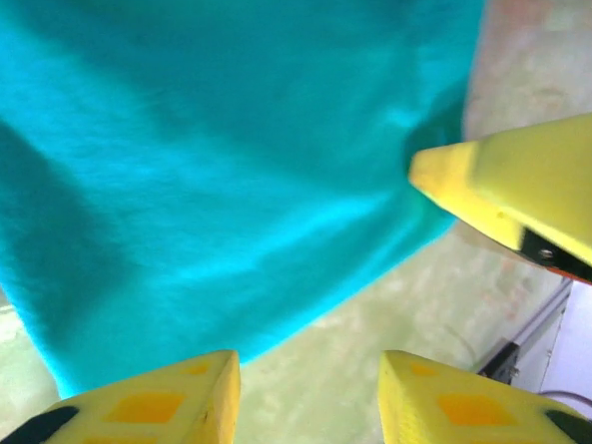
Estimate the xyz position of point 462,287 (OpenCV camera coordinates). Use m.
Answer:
(0.128, 0.051, 0.298)

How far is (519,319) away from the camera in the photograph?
1.456ft

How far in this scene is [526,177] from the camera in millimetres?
90

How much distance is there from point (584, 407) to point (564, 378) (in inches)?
1.83

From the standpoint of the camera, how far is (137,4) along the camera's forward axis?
99mm

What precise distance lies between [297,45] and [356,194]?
0.063m

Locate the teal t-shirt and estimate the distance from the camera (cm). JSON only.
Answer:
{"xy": [214, 163], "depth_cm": 12.2}

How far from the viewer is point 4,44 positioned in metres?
0.084

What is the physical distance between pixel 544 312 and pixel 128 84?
0.582 meters

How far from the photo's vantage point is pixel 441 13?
0.176 m

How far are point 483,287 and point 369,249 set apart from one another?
200 millimetres

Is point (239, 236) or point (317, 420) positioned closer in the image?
point (239, 236)

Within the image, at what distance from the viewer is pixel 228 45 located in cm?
11.6

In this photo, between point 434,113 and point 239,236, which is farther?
point 434,113

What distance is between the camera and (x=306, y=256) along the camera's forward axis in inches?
6.34

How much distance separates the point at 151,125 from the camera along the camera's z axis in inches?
4.18

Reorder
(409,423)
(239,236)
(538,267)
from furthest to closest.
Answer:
1. (538,267)
2. (239,236)
3. (409,423)

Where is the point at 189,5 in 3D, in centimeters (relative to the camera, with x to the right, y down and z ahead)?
(-2.9, -5.9, 10.6)
